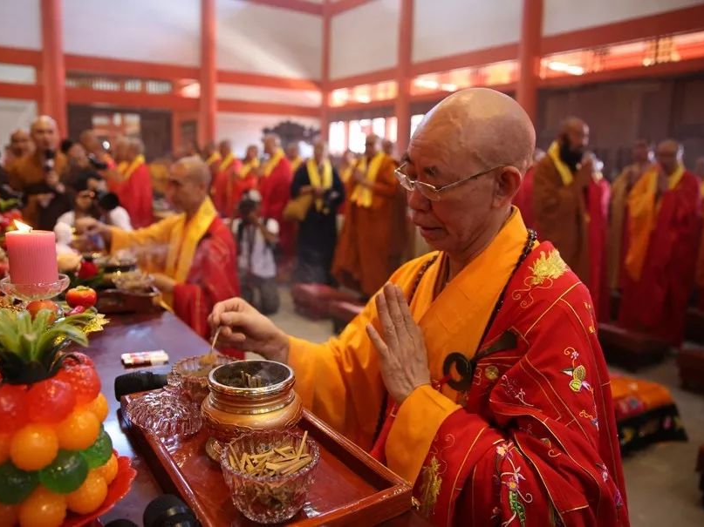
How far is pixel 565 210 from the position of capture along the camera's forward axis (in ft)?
16.0

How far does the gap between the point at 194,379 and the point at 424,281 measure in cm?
63

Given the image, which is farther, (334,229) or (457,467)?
(334,229)

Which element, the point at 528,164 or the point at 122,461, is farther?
the point at 528,164

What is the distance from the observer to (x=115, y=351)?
1.67 m

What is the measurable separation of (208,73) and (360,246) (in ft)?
18.1

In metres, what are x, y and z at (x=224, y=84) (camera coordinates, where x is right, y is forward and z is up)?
(-2.35, 10.85, 3.30)

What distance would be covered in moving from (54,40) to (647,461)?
9.38 m

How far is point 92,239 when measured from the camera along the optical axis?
3.19 metres

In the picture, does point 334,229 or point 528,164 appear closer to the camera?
point 528,164

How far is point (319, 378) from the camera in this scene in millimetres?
1496

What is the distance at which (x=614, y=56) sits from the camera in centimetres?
689

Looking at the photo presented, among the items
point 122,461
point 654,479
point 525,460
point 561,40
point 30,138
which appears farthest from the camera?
point 561,40

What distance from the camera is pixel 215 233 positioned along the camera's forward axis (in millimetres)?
3113

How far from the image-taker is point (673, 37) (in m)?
6.26

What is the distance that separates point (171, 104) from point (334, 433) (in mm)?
10136

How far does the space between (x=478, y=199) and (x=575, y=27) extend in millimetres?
6879

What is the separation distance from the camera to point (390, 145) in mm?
6721

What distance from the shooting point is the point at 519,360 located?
44.4 inches

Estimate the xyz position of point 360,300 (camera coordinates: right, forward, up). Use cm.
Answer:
(8, 574, -36)

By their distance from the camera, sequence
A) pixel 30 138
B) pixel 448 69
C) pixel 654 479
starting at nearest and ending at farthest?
pixel 654 479, pixel 30 138, pixel 448 69

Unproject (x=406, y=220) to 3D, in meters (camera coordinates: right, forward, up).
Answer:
(0.61, 6.65, 0.48)

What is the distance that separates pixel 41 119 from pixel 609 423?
12.7 feet
